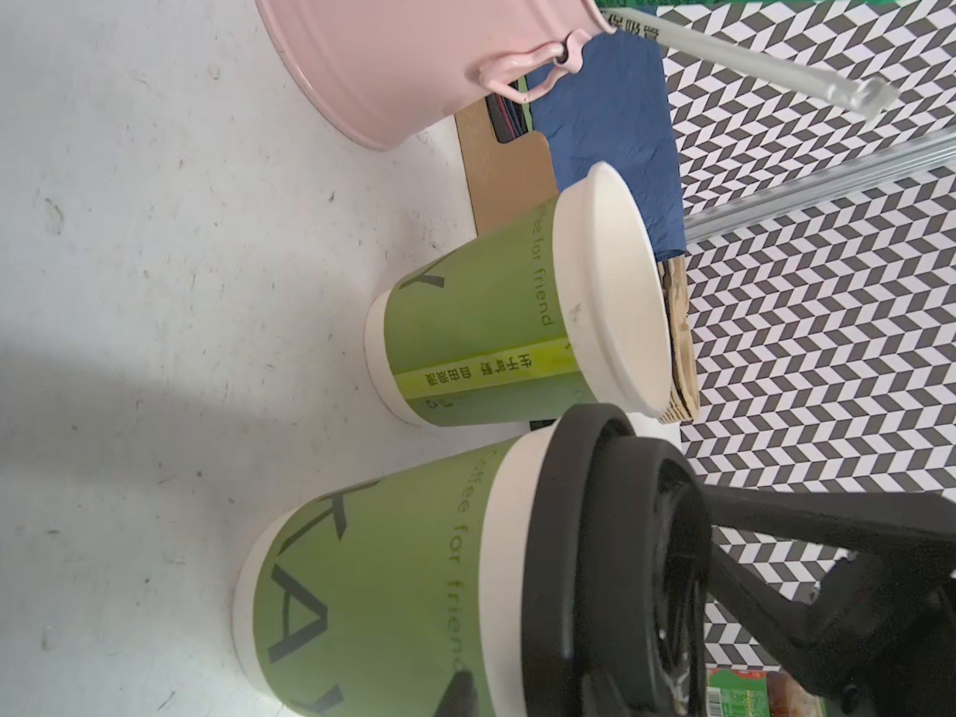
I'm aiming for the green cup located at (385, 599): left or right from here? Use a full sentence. Aligning the TCP with the green cup located at (385, 599) requires a shift to the left.
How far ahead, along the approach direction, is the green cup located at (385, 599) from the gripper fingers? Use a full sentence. In the pointing direction, the distance still to close between the jaws and the green cup located at (385, 599) is 2.8 cm.
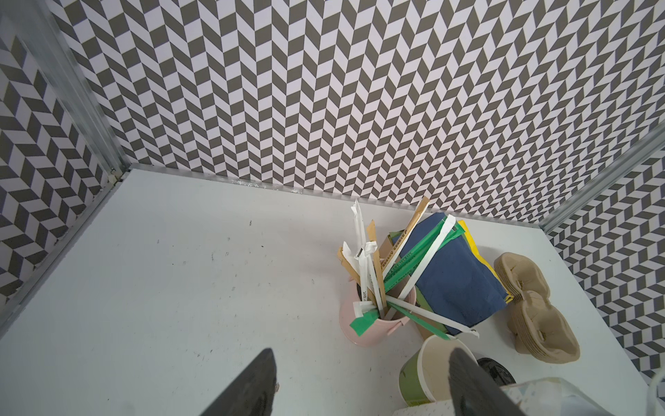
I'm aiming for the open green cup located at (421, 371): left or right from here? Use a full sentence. Aligning the TCP with the open green cup located at (421, 371) requires a shift to the right.
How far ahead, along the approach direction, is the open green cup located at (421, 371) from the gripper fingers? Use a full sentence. In the pointing direction, the distance still to close between the jaws and the open green cup located at (421, 371) is 13.2 cm.
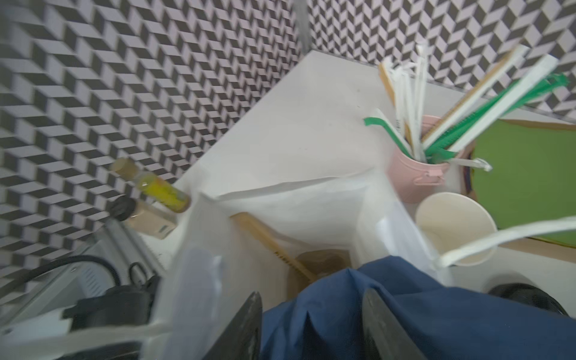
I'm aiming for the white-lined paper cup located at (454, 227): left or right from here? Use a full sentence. Aligning the TCP with the white-lined paper cup located at (454, 227) requires a shift to the right.
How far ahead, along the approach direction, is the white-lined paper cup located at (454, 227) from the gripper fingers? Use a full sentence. In the pointing direction, the distance still to close between the jaws and the white-lined paper cup located at (454, 227) is 17.1 cm.
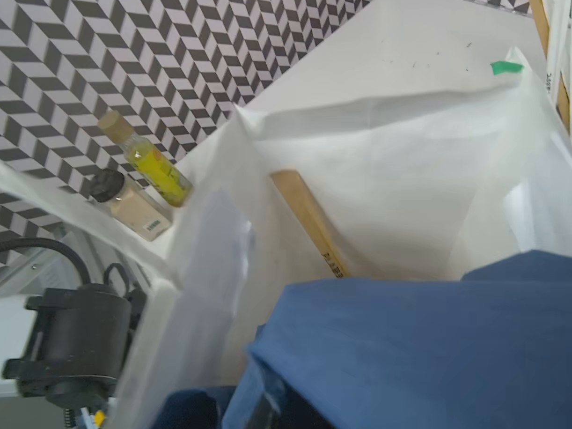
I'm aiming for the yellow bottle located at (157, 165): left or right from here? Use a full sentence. Aligning the TCP with the yellow bottle located at (157, 165) requires a shift to the left.
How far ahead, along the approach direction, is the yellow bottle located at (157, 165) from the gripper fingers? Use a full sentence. In the pointing direction, the distance still to close between the jaws and the yellow bottle located at (157, 165) is 33.9 cm.
